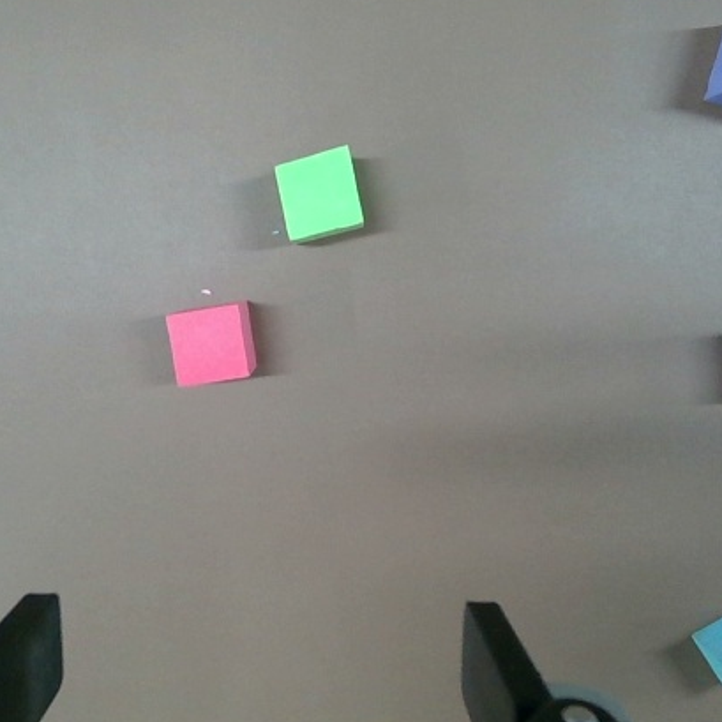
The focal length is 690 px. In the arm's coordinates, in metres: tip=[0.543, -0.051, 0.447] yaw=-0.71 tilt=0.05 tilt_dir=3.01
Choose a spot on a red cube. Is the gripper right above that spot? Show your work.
Red cube: pixel (209, 343)
Spot straight below the gripper: (316, 387)
Error right in the picture ≈ -0.087 m
Error up in the picture ≈ 0.043 m
Picture right, in the arm's axes = (cos(yaw), sin(yaw)) = (cos(-0.71), sin(-0.71)) = (0.758, -0.652)
Picture up, in the arm's axes = (-sin(yaw), cos(yaw)) = (0.652, 0.758)
Move = error right × picture right + error up × picture up = -0.087 × (0.758, -0.652) + 0.043 × (0.652, 0.758) = (-0.038, 0.089) m
New position = tip + move = (0.543, -0.051) + (-0.038, 0.089) = (0.505, 0.038) m
Distance to move = √((-0.038)² + 0.089²) = 0.097 m
Lined up (within 0.02 m)? 0.097 ≥ 0.02, so no
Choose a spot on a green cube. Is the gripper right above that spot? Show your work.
Green cube: pixel (318, 193)
Spot straight below the gripper: (316, 387)
Error right in the picture ≈ 0.005 m
Error up in the picture ≈ 0.161 m
Picture right, in the arm's axes = (cos(yaw), sin(yaw)) = (cos(-0.71), sin(-0.71)) = (0.758, -0.652)
Picture up, in the arm's axes = (-sin(yaw), cos(yaw)) = (0.652, 0.758)
Move = error right × picture right + error up × picture up = 0.005 × (0.758, -0.652) + 0.161 × (0.652, 0.758) = (0.109, 0.119) m
New position = tip + move = (0.543, -0.051) + (0.109, 0.119) = (0.652, 0.068) m
Distance to move = √(0.109² + 0.119²) = 0.161 m
Lined up (within 0.02 m)? 0.161 ≥ 0.02, so no
